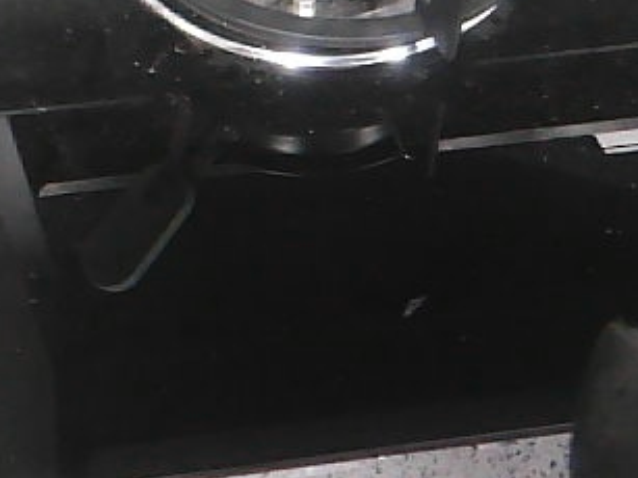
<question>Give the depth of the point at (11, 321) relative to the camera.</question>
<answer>32.3 cm</answer>
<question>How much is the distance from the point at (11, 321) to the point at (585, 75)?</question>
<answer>22.9 cm</answer>
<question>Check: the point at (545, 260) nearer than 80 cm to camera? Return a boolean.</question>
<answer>true</answer>
